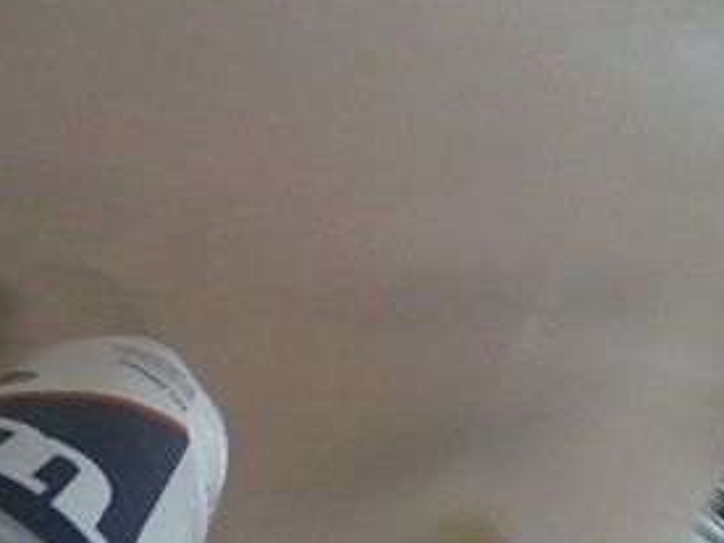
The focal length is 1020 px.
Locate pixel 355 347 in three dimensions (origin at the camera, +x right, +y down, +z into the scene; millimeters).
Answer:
(-4, 39, 528)

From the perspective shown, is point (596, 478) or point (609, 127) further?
point (596, 478)

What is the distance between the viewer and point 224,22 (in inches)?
14.15

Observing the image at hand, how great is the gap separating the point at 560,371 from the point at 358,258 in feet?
1.021

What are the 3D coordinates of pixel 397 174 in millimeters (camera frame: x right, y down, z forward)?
(15, -44, 484)

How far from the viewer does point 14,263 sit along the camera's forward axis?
0.335m

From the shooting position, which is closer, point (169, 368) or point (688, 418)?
point (169, 368)

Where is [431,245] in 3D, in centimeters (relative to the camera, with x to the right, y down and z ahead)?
(3.4, -1.3, 53.7)

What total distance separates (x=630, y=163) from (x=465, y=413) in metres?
0.186

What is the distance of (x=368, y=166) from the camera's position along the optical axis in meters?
0.466

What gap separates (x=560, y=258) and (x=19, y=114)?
0.424 metres

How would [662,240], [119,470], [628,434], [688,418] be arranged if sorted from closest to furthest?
1. [119,470]
2. [662,240]
3. [628,434]
4. [688,418]

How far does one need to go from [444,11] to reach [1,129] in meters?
0.218

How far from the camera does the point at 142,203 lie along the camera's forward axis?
1.211 ft

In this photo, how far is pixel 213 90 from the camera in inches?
14.61

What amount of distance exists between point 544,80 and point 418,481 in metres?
0.267

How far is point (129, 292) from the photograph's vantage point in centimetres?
38.3

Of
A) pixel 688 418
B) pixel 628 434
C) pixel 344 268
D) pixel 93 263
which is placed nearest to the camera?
pixel 93 263

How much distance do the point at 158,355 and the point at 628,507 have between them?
0.894 m

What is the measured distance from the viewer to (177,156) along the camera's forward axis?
371mm

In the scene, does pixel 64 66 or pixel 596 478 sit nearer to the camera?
pixel 64 66

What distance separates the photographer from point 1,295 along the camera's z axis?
336mm

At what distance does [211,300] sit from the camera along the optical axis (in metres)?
0.423
